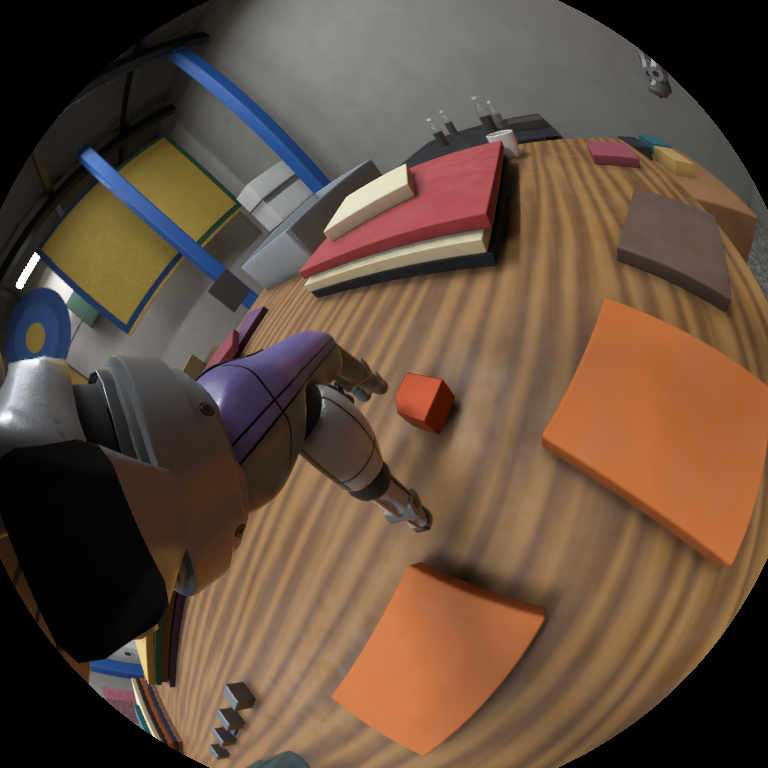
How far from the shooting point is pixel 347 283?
48.6 cm

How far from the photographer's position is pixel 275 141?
153.9cm

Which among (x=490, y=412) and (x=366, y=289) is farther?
(x=366, y=289)

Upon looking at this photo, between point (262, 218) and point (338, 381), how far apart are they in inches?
125.16

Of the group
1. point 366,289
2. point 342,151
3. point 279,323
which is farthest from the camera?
point 342,151

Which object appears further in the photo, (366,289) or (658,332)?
(366,289)

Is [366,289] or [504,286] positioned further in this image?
[366,289]

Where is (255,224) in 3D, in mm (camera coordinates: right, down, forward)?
(-2343, -2908, 3584)

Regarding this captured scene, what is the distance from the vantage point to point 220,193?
2460 millimetres

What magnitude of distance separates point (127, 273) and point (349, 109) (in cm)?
318.8

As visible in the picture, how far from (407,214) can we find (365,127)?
106.83 inches

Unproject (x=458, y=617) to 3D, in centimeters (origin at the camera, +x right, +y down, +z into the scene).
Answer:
(5.5, 17.2, 12.6)

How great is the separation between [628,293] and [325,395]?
328 millimetres

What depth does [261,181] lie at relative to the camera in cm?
194.2

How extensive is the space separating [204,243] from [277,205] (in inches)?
53.03

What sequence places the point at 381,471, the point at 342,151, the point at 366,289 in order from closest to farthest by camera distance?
the point at 381,471 < the point at 366,289 < the point at 342,151

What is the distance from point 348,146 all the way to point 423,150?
1.212 metres

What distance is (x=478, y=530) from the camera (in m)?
0.177

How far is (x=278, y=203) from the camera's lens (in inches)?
85.61

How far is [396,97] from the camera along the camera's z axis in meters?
1.271

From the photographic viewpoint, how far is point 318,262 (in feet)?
1.596

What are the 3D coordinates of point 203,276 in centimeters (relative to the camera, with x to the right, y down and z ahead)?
(-291.5, -173.6, 312.4)

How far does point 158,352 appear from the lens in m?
2.744
